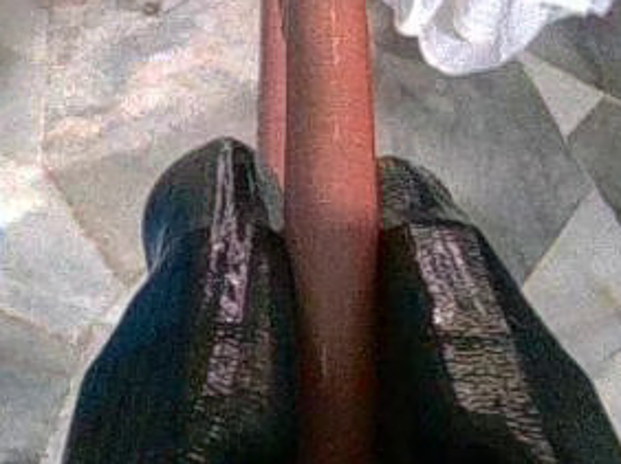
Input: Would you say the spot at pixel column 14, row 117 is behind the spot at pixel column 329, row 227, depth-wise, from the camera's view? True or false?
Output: True
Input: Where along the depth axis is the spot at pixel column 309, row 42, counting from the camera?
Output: 8.1 cm
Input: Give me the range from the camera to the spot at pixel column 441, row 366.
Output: 6.5 cm
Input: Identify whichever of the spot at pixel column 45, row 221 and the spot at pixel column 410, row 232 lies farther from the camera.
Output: The spot at pixel column 45, row 221
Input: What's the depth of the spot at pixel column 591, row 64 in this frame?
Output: 113.7 cm
